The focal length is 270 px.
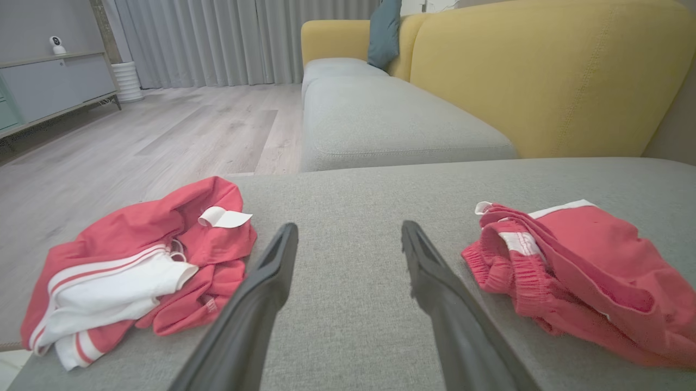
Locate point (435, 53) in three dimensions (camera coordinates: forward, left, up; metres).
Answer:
(1.213, -0.403, 0.712)

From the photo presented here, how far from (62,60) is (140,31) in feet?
5.430

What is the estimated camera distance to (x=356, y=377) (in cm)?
18.7

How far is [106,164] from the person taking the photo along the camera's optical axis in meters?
1.396

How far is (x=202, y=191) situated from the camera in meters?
0.291

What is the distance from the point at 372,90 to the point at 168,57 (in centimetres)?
342.5

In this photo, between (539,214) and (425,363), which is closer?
(425,363)

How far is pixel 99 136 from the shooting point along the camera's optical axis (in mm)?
1790

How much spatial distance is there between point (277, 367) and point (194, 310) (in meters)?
0.082

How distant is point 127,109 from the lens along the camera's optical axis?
94.35 inches

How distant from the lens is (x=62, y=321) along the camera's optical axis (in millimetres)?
197

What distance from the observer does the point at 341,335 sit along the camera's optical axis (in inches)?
8.26

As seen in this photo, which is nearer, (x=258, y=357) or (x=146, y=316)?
(x=258, y=357)

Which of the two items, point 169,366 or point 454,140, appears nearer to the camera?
point 169,366

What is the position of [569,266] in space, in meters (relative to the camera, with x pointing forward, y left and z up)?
(0.170, -0.145, -0.040)

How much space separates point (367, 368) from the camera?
0.626 ft

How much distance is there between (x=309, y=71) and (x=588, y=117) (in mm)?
1730

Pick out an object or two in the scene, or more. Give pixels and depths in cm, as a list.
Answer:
- folded garment (576, 271): 16.6 cm
